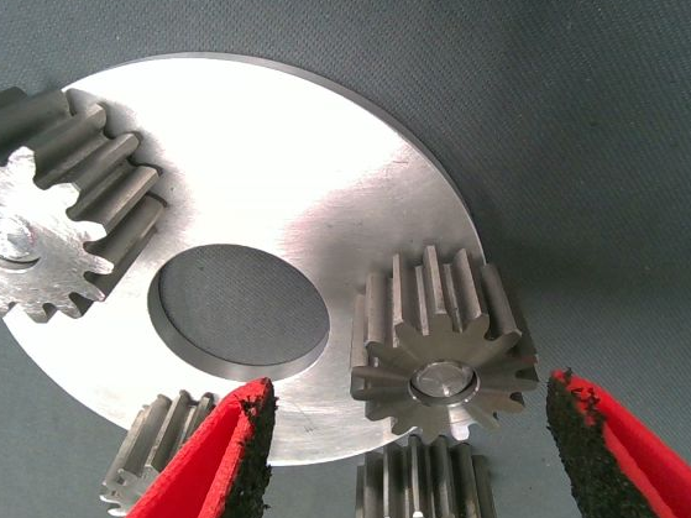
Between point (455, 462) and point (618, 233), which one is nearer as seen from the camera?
point (618, 233)

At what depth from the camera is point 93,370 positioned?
5.85 inches

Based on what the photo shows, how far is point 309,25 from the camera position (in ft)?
0.319

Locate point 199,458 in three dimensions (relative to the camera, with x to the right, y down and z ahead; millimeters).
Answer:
(-22, 30, 73)

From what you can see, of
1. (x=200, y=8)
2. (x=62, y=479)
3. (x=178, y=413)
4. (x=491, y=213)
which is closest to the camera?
(x=200, y=8)

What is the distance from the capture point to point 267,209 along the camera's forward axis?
0.370ft

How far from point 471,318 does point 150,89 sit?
0.262ft

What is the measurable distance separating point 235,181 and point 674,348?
0.138 metres

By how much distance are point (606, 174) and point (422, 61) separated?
5.2 centimetres

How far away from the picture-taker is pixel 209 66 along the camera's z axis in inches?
3.77

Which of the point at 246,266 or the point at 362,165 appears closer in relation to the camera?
the point at 362,165

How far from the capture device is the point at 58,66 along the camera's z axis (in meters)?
0.106

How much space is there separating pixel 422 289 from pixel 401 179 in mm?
25

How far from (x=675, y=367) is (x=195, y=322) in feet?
0.495

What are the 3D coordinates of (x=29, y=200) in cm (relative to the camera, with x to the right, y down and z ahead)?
(-5.5, -1.0, 8.6)

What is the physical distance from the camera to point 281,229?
4.55 inches

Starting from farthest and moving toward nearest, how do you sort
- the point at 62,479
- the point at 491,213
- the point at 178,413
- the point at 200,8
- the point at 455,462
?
1. the point at 62,479
2. the point at 455,462
3. the point at 178,413
4. the point at 491,213
5. the point at 200,8

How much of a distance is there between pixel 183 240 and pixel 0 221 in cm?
3.8

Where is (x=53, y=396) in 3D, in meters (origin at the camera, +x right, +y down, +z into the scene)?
(-0.100, 0.047, 0.167)

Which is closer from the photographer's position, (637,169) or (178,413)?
(637,169)

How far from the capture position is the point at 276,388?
149 mm

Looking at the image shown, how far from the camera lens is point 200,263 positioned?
5.18 inches

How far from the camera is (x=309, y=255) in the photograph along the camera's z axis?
12.0 centimetres
